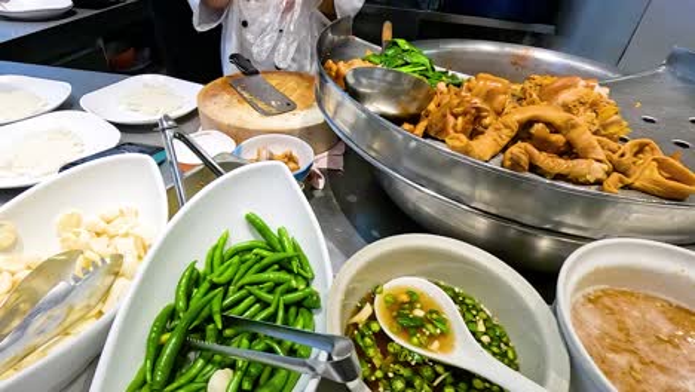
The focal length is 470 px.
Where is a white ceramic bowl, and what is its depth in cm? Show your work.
Position in the image: (279, 147)
Opposite edges: (241, 143), (312, 158)
Span in pixels = √((312 − 241)² + (158 − 143)²) = 73 px
True span ≈ 12.5 cm
Distance from the camera = focal length × true span / span in pixels = 470 × 12.5 / 73 = 80.5 cm
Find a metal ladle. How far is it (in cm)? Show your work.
Position in the image: (389, 92)
Opposite edges: (345, 79), (428, 103)
Span in pixels = √((428 − 345)² + (103 − 79)²) = 86 px
True span ≈ 13.2 cm
Distance from the camera = focal length × true span / span in pixels = 470 × 13.2 / 86 = 72.1 cm
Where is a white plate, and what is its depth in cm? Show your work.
Position in the image: (121, 88)
Opposite edges: (80, 104), (201, 88)
Span in pixels = √((201 − 80)² + (104 − 88)²) = 122 px
True span ≈ 26.4 cm
Distance from the camera = focal length × true span / span in pixels = 470 × 26.4 / 122 = 101.7 cm
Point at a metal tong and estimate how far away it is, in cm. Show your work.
Position in the image: (311, 366)
Opposite edges: (189, 339), (360, 367)
Span in pixels = √((360 − 189)² + (367 − 339)²) = 173 px
True span ≈ 14.7 cm
Distance from the camera = focal length × true span / span in pixels = 470 × 14.7 / 173 = 39.9 cm
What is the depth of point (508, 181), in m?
0.526
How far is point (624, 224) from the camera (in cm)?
53.4
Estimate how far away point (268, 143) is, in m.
0.812
